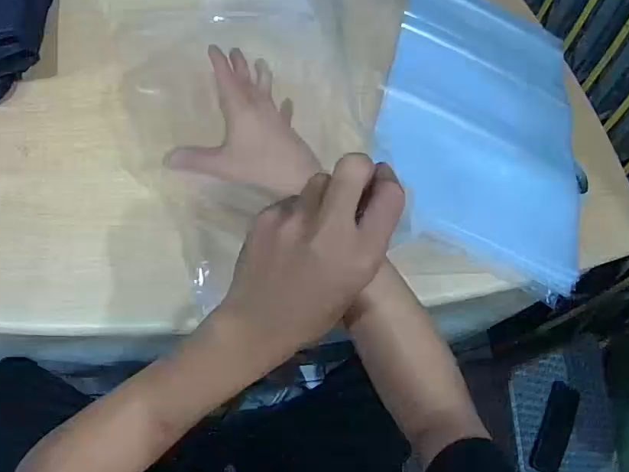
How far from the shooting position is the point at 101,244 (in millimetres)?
389

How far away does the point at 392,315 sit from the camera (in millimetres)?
352

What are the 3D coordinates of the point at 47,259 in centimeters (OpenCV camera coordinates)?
(-23.2, 2.7, 36.8)

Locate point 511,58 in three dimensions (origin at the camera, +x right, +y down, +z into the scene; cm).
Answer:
(32.9, -25.3, 66.1)

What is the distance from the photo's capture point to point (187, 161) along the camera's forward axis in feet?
1.237

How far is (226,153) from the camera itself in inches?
15.22

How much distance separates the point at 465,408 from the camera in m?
0.344

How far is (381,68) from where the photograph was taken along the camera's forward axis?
57.4 centimetres

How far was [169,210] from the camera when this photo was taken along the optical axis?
0.421 metres

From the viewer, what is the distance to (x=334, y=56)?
21.91 inches

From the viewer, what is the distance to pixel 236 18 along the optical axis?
0.534m

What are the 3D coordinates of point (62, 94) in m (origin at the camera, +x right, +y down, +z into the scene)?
(-0.271, -0.153, 0.441)
